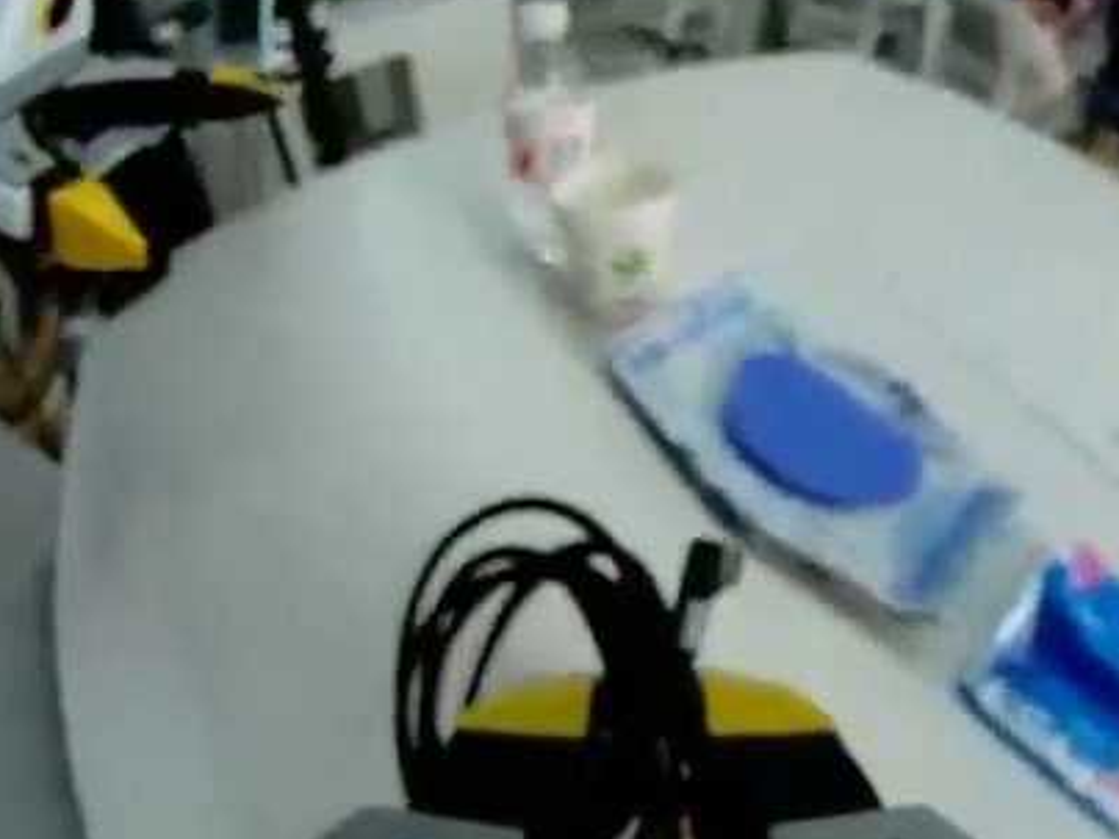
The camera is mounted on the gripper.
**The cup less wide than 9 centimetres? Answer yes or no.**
Yes

